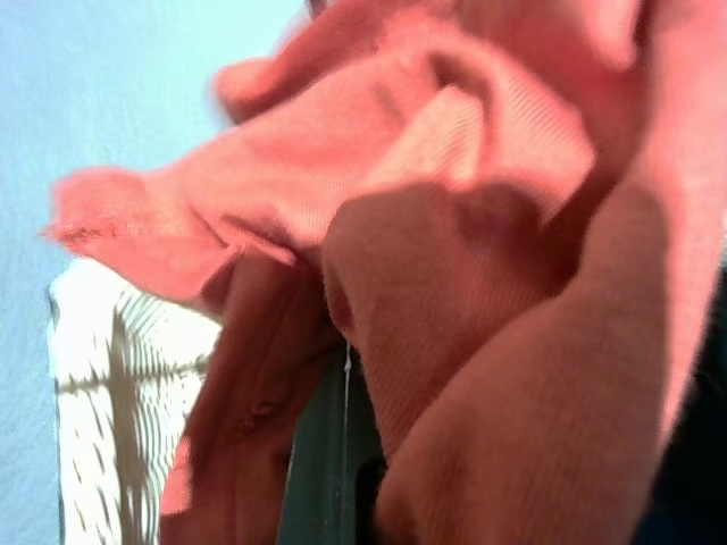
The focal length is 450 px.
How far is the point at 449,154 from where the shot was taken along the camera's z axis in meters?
0.096

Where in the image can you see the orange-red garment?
(453, 285)

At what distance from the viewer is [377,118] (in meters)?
0.112
